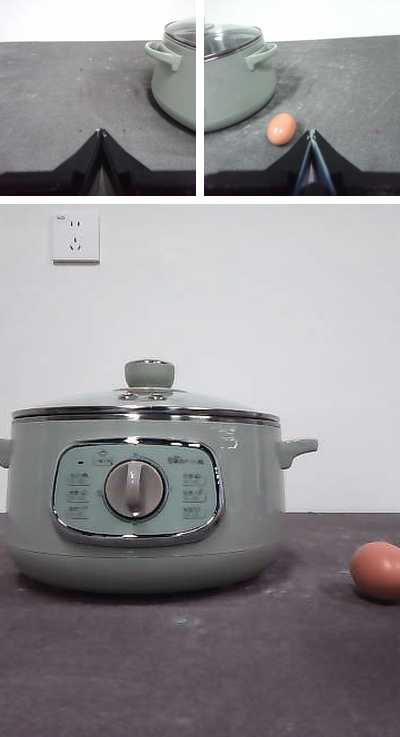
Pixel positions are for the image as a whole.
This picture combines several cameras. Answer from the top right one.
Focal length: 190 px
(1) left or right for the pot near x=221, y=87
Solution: From what I can see, left.
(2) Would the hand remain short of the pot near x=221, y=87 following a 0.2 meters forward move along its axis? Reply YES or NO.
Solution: NO
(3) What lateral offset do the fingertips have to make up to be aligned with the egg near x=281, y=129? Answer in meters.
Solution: Roughly 0.045 meters to the left.
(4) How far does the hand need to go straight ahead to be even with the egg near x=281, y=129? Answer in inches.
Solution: Around 5.2 inches forward.
